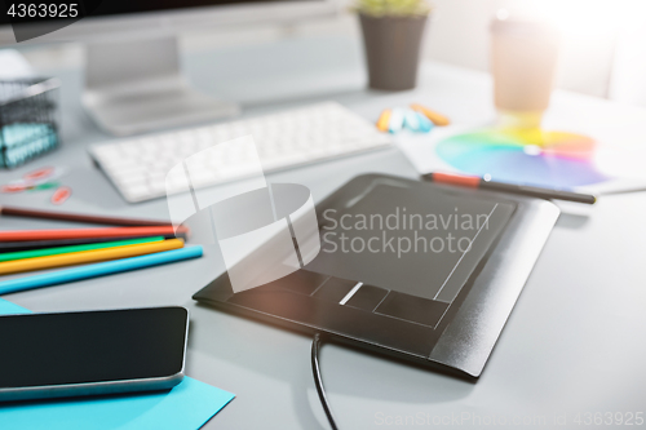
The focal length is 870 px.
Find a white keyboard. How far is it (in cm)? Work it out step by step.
Position in the image: (266, 133)
Edges: (101, 167), (383, 133)
Size in the image = sqrt((383 - 101)^2 + (167 - 133)^2) = 284 px
Real size: about 25.1 cm
Distance = focal length * real size / size in the image = 870 * 25.1 / 284 = 76.9 cm
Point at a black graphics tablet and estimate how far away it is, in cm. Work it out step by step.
Position in the image: (406, 270)
Edges: (199, 301), (543, 244)
Size in the image = sqrt((543 - 199)^2 + (301 - 244)^2) = 349 px
Real size: about 23.0 cm
Distance = focal length * real size / size in the image = 870 * 23.0 / 349 = 57.3 cm
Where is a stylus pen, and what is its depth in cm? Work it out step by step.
Position in the image: (508, 187)
Edges: (423, 174), (596, 200)
Size in the image = sqrt((596 - 423)^2 + (200 - 174)^2) = 175 px
Real size: about 13.8 cm
Distance = focal length * real size / size in the image = 870 * 13.8 / 175 = 68.6 cm
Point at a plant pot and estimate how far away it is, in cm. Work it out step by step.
Position in the image: (393, 51)
Edges: (392, 17), (393, 89)
Size in the image = sqrt((393 - 392)^2 + (89 - 17)^2) = 72 px
Real size: about 7.9 cm
Distance = focal length * real size / size in the image = 870 * 7.9 / 72 = 95.5 cm
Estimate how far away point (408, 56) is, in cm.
95.1
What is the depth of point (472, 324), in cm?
52.8
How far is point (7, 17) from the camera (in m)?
0.760
